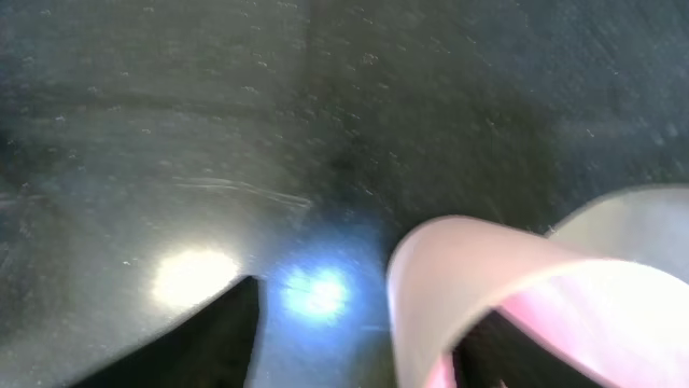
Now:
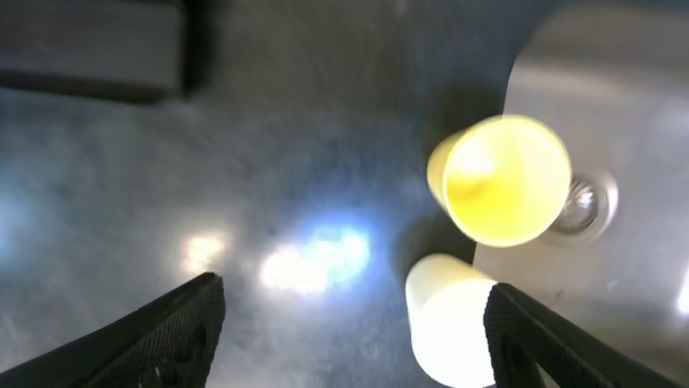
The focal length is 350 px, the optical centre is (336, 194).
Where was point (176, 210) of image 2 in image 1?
out of view
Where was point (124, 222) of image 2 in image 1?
out of view
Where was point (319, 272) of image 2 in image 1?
out of view
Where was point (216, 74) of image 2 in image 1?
out of view
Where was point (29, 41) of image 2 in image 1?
out of view
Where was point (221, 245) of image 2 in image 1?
out of view
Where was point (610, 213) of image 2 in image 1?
out of view
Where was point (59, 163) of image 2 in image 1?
out of view
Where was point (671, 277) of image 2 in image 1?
out of view
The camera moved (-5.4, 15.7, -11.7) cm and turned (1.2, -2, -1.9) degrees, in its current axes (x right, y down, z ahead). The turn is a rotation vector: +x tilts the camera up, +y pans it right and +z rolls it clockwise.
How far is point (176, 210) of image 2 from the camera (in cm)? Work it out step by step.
In image 1: out of view, so can't triangulate
Depth: about 27.7 cm
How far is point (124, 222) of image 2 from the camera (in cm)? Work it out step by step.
In image 1: out of view, so can't triangulate
Depth: about 27.6 cm
